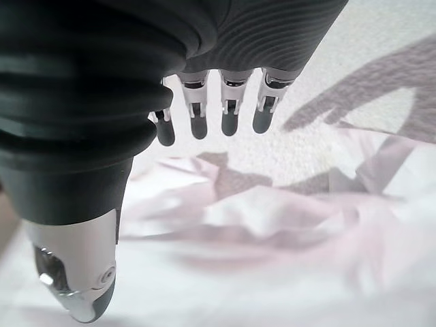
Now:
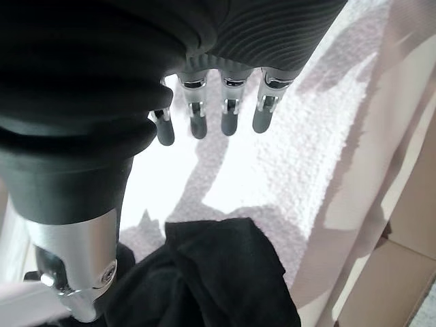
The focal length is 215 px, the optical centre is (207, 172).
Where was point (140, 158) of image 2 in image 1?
[202, 210]
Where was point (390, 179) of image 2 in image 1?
out of view
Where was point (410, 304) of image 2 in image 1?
out of view
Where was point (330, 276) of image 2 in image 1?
out of view
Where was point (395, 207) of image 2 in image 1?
out of view
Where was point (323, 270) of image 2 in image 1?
out of view
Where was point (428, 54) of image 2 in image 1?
out of view
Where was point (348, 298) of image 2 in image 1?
out of view
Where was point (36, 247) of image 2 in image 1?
on the gripper
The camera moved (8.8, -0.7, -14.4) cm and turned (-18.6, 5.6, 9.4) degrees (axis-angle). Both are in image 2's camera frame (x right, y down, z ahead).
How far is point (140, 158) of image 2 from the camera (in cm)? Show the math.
In image 1: (202, 210)
Lens distortion: small
Corrected for the turn = (202, 210) rotated by (18.6, -5.6, -9.4) degrees = (181, 142)
Disparity in x = 181 − 140 = 41 px
Pixels from centre = 181 − 207 = -26 px
Depth = (focal length × move right − pixels from centre × move ahead) / disparity = (215 × 8.8 − (-26) × (-14.4)) / 41 = (1892 − 374.4) / 41 = 1517.6 / 41 = 37.0 cm
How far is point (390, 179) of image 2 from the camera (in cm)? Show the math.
In image 1: out of view, so can't triangulate
Estimated depth ≈ 28.3 cm
